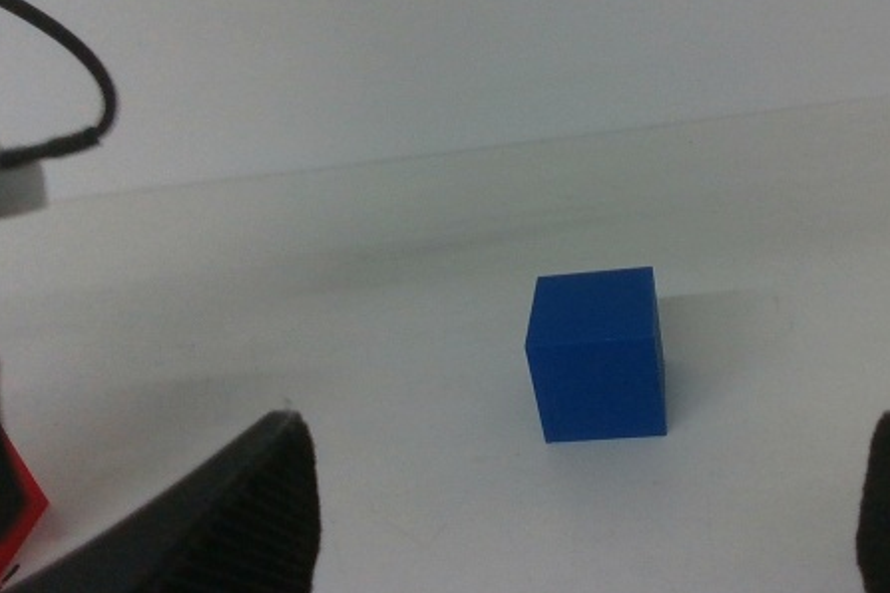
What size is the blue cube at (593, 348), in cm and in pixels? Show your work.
Actual size ≈ 6.6 cm
Endpoints: (587, 274), (602, 438)
Apparent size = √((602 − 587)² + (438 − 274)²) = 165 px
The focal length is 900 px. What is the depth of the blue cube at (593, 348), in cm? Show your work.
Depth = focal length × actual size / apparent size = 900 × 6.6 / 165 = 36.0 cm
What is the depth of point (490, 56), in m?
0.62
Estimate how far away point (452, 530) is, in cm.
34.2
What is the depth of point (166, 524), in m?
0.09
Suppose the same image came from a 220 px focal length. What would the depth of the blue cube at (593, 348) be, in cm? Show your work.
Depth = focal length × actual size / apparent size = 220 × 6.6 / 165 = 8.8 cm
